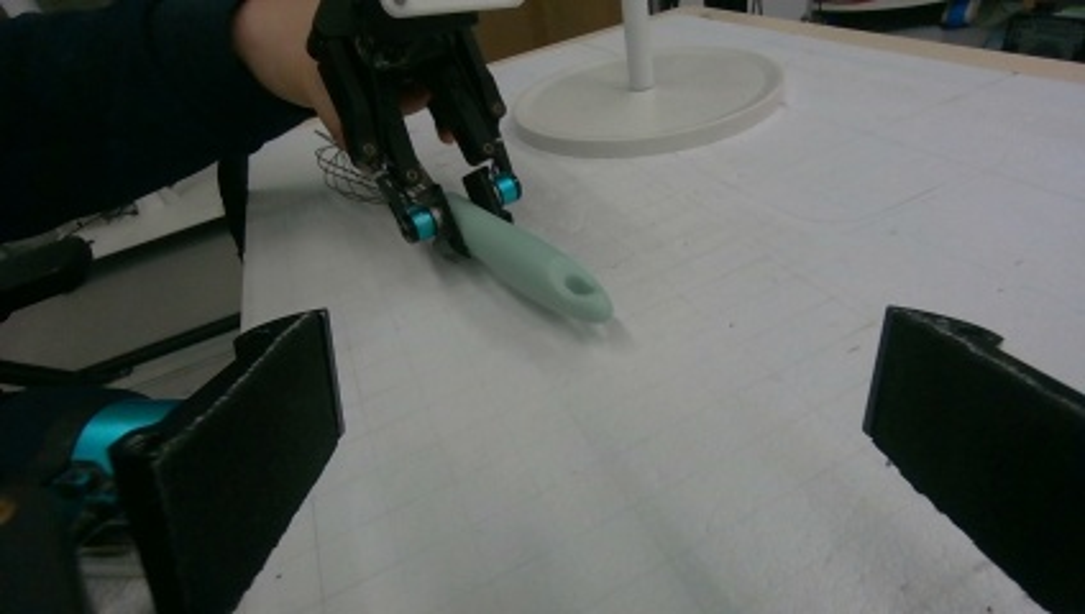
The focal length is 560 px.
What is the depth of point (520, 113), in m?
0.434
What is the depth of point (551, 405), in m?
0.208
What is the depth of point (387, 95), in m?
0.260
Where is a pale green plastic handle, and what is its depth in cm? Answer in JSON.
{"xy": [533, 267], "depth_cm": 23.8}
